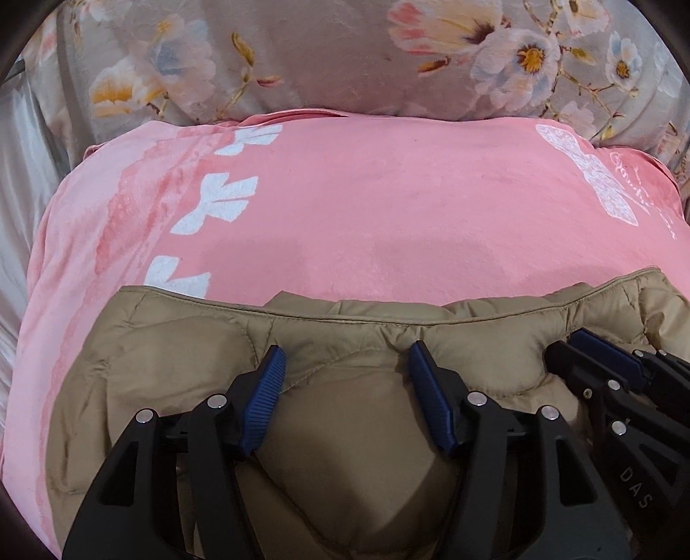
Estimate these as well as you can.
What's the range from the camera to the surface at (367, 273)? about 202 millimetres
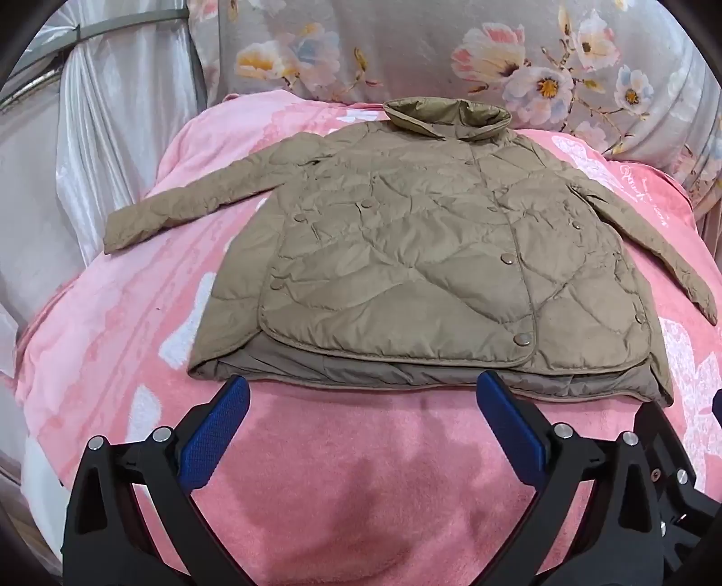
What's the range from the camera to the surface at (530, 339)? about 172 millimetres
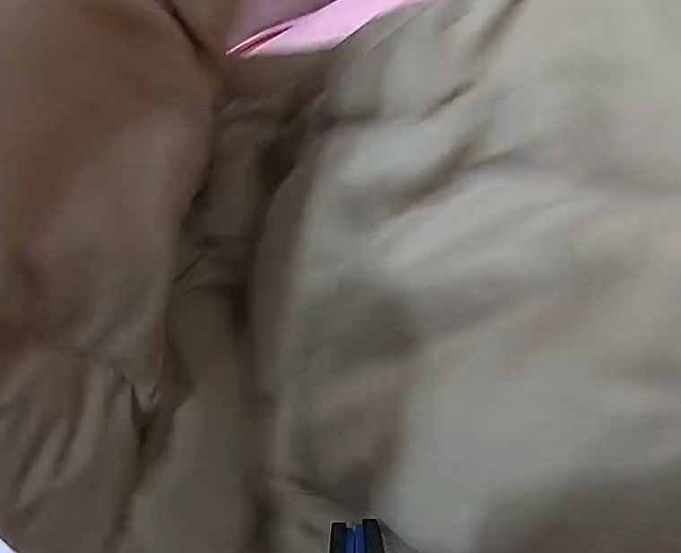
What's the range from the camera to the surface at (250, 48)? about 692 millimetres
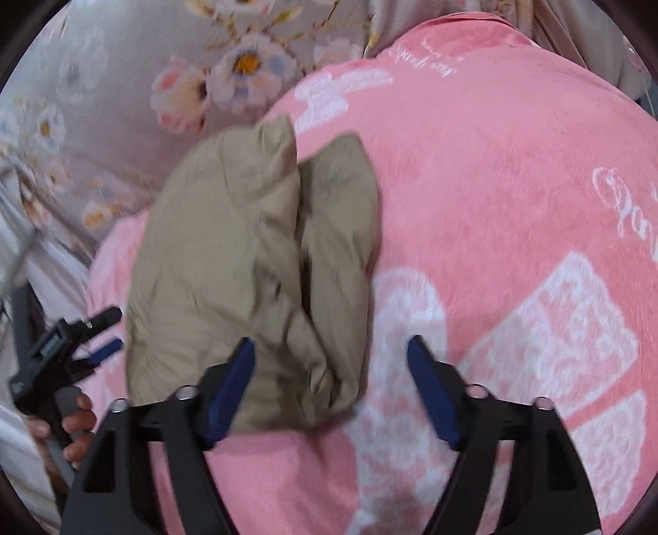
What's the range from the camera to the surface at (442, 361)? about 128 millimetres
